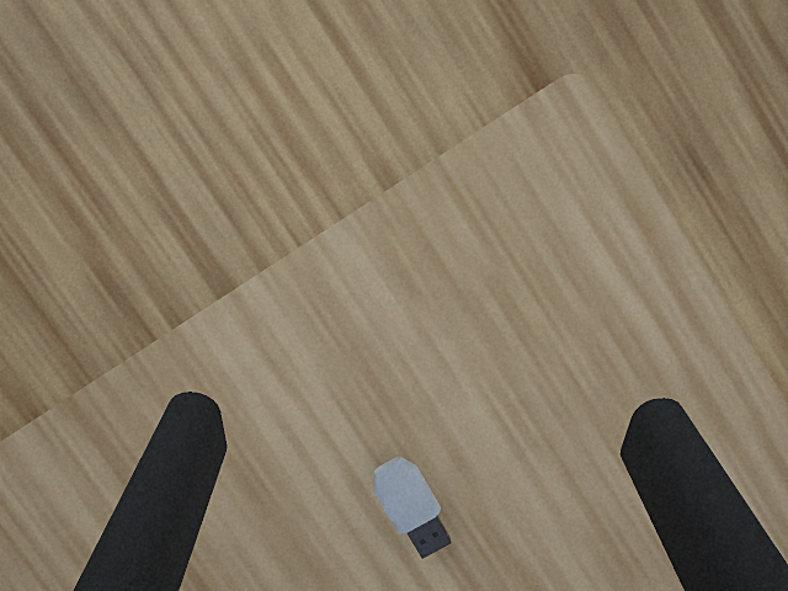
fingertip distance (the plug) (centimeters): 7.8
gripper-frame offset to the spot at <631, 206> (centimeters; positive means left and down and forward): -7.5, -1.9, +8.6
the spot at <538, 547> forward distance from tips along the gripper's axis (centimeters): 3.2
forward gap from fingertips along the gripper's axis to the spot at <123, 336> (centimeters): 6.9
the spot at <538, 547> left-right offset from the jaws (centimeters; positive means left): -4.6
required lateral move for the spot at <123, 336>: left
